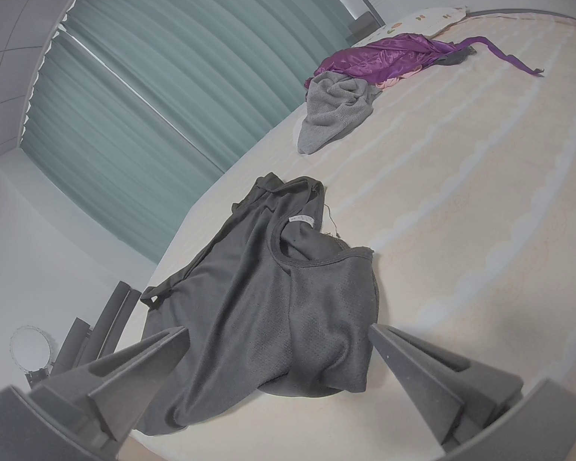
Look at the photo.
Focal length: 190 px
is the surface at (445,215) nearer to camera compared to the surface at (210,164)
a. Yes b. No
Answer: a
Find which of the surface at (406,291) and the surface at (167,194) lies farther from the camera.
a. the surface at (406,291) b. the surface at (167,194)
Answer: b
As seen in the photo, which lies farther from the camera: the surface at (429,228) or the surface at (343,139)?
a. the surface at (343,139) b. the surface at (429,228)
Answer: a
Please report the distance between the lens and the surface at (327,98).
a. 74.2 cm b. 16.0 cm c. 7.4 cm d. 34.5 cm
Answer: d
